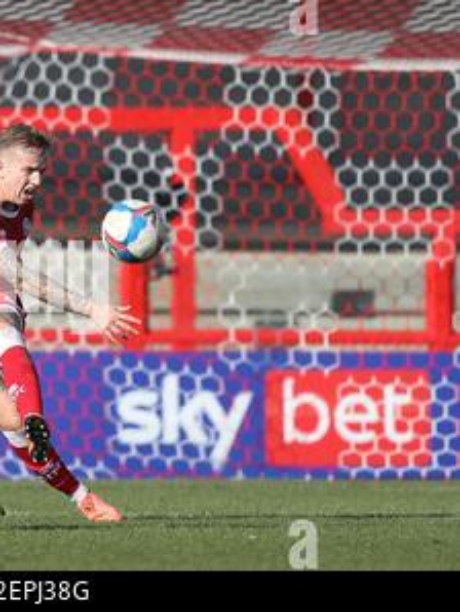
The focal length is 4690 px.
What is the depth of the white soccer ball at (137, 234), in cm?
1671.9
